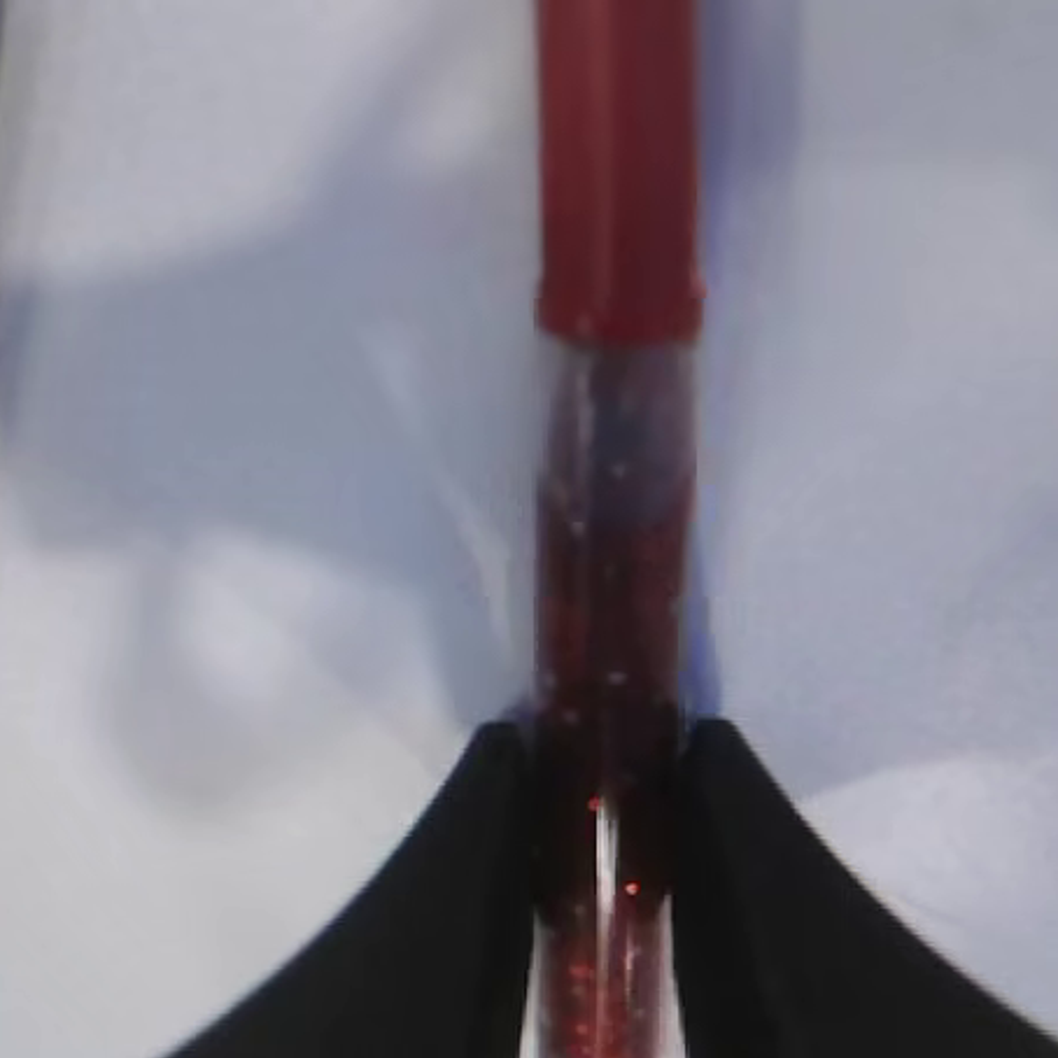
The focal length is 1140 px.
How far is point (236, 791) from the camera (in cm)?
12.8
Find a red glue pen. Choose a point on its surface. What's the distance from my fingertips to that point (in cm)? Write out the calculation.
Where the fingertips would meet: at (597, 756), depth ~ 12.1 cm
Red glue pen: at (616, 467), depth ~ 9.7 cm
Forward = object depth - fingertip depth = 9.7 - 12.1 = -2.4 cm
Right of the fingertips ~ 0.2 cm
Down from the fingertips ~ -3.0 cm
Total distance = sqrt(forward**2 + right**2 + down**2) = sqrt((-2.4)**2 + 0.2**2 + (-3.0)**2) = 3.8 cm
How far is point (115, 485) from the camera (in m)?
0.113
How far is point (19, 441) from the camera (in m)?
0.111
